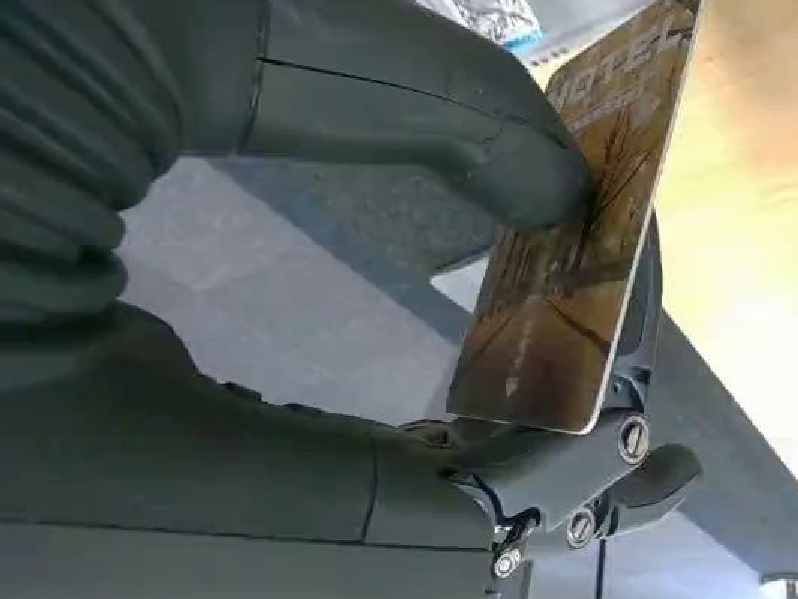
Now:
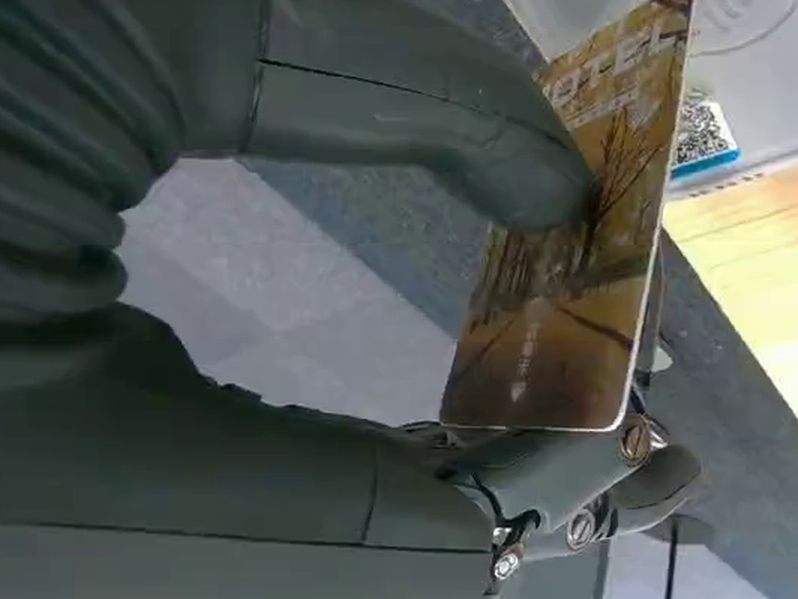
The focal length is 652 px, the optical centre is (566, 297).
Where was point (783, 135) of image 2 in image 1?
[578, 17]
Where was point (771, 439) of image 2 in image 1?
[696, 372]
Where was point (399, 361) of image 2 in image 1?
[329, 316]
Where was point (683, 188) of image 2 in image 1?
hidden
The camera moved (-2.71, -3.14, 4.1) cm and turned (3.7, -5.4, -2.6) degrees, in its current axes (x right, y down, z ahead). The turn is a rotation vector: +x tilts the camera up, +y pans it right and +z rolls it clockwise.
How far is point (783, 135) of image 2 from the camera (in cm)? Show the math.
Same point in image 1: (578, 17)
Lens distortion: small
With the camera's turn undone = (578, 17) rotated by (-3.7, 5.4, 2.6) degrees = (650, 66)
Parallax in x = 650 - 783 = -133 px
Pixels from centre = 650 - 566 = 84 px
Depth = (focal length * move right - pixels from centre * move ahead) / parallax = (652 * (-2.71) - 84 * 4.1) / (-133) = (-1766.92 - 344.4) / (-133) = -2111.32 / (-133) = 15.9 cm
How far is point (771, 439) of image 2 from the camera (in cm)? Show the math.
Same point in image 1: (696, 372)
Lens distortion: small
With the camera's turn undone = (696, 372) rotated by (-3.7, 5.4, 2.6) degrees = (758, 425)
Parallax in y = 425 - 439 = -14 px
Pixels from centre = 425 - 297 = 128 px
Depth = (focal length * move down - pixels from centre * move ahead) / parallax = (652 * (-3.14) - 128 * 4.1) / (-14) = (-2047.28 - 524.8) / (-14) = -2572.08 / (-14) = 183.7 cm
